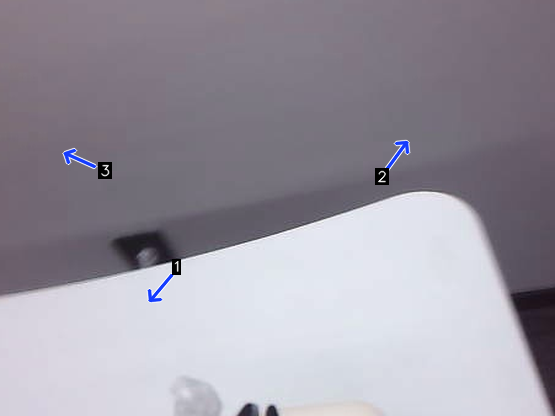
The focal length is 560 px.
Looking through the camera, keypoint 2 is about 81.1 centimetres away.
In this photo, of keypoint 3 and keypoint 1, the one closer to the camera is keypoint 1.
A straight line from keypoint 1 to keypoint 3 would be 43.5 centimetres long.
